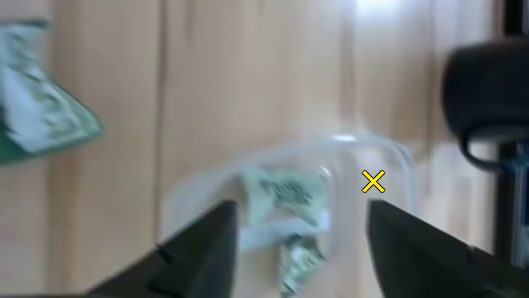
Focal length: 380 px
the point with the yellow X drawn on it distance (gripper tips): 170 millimetres
